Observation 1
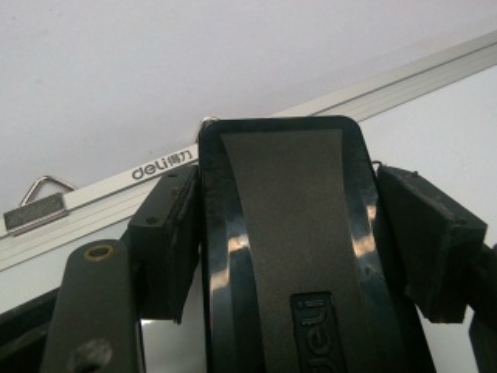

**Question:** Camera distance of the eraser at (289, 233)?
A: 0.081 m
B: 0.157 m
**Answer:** A

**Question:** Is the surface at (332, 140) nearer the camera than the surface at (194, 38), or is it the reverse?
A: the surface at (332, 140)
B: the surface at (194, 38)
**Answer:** A

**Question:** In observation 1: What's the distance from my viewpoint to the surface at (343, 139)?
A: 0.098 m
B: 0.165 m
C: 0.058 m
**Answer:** A

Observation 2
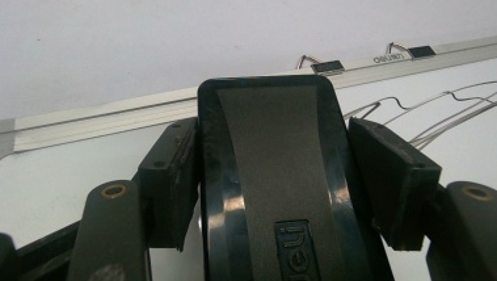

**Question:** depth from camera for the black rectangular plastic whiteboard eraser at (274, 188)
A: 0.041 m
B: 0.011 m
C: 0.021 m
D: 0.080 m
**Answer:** D

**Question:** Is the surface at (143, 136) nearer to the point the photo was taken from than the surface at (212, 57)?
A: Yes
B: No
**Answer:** A

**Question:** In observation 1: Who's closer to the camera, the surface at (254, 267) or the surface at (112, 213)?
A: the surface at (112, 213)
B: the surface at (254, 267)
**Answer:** B

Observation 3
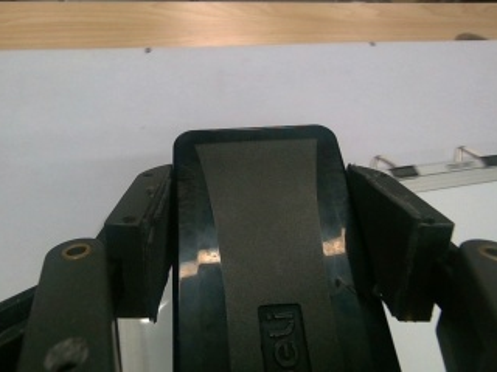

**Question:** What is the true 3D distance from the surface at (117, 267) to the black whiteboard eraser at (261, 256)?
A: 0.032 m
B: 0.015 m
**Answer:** A

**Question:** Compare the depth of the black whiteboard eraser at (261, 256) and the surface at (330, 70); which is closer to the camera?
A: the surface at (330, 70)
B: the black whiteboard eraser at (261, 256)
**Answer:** B

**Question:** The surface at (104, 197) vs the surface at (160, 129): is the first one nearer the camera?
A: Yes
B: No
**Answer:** A

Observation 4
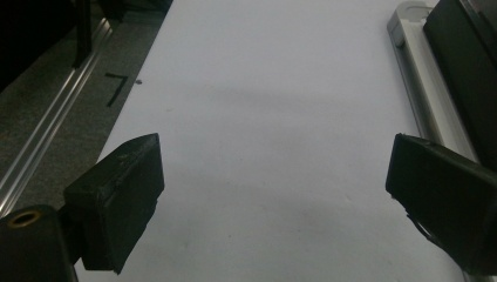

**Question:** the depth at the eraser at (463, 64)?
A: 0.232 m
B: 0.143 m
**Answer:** B

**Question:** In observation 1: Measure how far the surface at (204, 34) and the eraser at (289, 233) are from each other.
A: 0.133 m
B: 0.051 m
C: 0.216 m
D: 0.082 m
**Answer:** A

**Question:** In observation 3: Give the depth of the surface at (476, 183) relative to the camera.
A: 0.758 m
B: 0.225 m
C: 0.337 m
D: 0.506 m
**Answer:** B

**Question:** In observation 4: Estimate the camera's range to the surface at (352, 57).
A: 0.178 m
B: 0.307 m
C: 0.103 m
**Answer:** A

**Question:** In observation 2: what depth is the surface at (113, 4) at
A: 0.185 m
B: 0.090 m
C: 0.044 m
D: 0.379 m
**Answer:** A

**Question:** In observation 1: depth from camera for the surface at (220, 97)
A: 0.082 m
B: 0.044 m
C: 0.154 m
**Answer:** C

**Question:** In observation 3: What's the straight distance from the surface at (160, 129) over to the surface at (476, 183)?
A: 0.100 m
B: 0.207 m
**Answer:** B

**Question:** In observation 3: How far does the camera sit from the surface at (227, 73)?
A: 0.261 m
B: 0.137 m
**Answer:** A

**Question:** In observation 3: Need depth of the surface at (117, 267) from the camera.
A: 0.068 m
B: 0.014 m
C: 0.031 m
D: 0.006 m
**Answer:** A

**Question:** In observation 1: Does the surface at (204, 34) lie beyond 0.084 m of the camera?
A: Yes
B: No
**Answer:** A

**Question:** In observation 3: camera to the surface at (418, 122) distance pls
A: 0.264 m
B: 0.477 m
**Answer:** A

